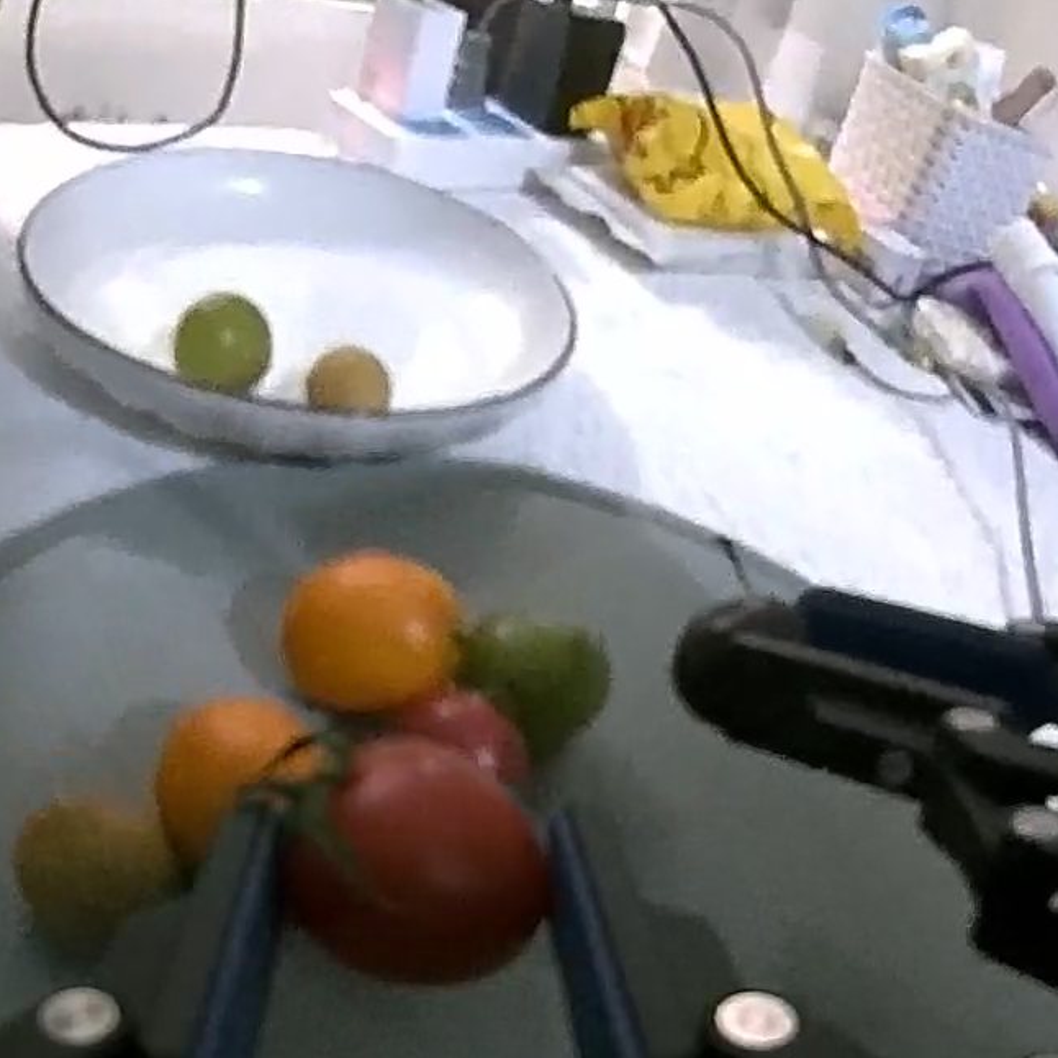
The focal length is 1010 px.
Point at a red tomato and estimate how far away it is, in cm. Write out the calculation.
Location: (429, 888)
Edges: (327, 802), (525, 944)
Size in pixels = √((525 − 327)² + (944 − 802)²) = 244 px
Physical size ≈ 2.8 cm
Depth = focal length × physical size / size in pixels = 1010 × 2.8 / 244 = 11.6 cm
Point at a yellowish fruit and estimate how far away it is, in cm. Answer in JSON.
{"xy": [92, 859], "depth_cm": 14.7}
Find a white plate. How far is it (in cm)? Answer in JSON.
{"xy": [348, 253], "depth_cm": 36.1}
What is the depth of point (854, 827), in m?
0.218
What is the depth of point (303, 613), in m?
0.194
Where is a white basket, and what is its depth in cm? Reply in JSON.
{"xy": [921, 164], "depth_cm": 45.8}
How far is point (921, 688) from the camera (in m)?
0.138
